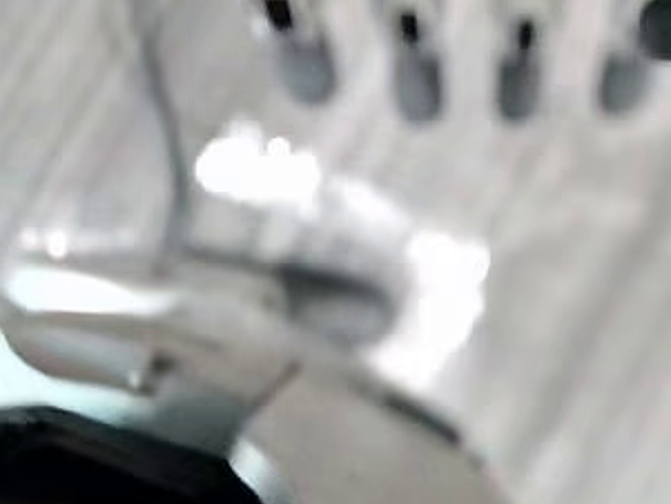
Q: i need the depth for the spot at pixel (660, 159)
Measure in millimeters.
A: About 541 mm
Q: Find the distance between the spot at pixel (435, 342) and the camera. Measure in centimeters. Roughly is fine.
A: About 56 cm
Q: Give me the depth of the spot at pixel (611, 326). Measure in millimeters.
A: About 556 mm
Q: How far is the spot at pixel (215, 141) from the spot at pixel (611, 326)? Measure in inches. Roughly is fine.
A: About 15 in
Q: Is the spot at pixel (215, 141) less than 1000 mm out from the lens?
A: Yes
